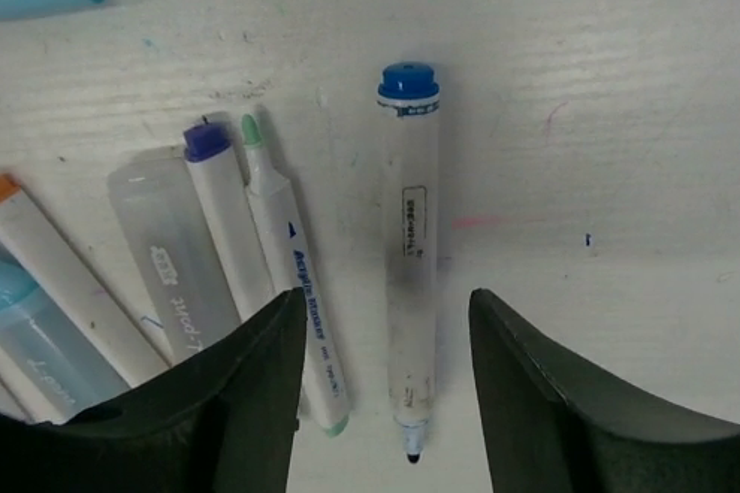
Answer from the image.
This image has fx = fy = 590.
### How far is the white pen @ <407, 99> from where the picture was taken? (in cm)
About 13.9 cm

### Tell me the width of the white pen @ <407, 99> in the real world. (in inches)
About 0.5 in

